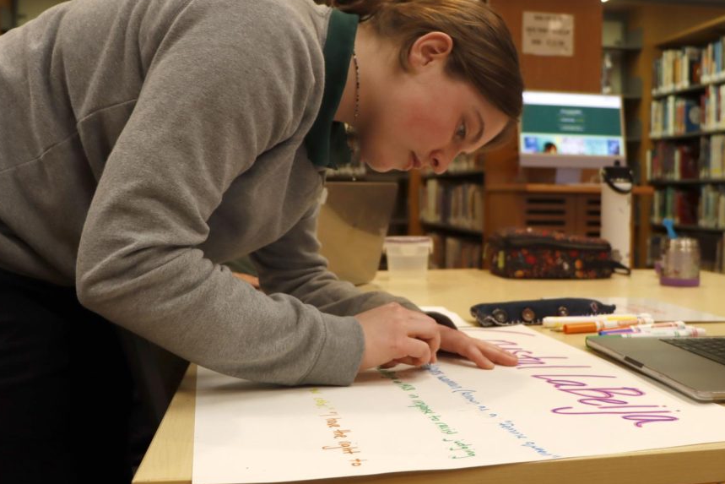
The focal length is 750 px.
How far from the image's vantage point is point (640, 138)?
21.7 ft

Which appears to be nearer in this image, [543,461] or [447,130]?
[543,461]

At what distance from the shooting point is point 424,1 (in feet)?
2.97

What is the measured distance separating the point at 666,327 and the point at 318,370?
1.84 feet

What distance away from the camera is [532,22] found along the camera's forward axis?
3355 millimetres

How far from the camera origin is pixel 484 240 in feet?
10.9

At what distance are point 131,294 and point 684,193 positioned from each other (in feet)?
20.1

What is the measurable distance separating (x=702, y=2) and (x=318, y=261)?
23.2ft

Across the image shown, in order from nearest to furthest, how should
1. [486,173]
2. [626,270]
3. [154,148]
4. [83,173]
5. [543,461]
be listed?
[543,461]
[154,148]
[83,173]
[626,270]
[486,173]

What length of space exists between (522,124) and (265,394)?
7.89 feet

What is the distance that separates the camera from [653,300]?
1419 mm

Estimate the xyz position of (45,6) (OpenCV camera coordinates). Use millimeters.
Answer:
(-2682, -2002, 6600)

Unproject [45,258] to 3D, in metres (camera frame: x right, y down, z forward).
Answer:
(-0.34, 0.02, 0.84)

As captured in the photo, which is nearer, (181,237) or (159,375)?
(181,237)

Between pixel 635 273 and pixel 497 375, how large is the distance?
1360 mm

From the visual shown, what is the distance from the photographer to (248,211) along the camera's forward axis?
0.82 m

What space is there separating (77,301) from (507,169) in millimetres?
2486

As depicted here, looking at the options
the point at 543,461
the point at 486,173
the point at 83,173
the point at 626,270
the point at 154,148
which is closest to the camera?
the point at 543,461

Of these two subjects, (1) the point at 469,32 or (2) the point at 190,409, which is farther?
(1) the point at 469,32

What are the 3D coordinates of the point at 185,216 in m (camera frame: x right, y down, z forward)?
(-0.15, -0.02, 0.67)

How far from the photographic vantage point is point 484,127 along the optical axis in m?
0.93

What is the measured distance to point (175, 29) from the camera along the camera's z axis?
0.70m

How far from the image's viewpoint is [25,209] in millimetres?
810
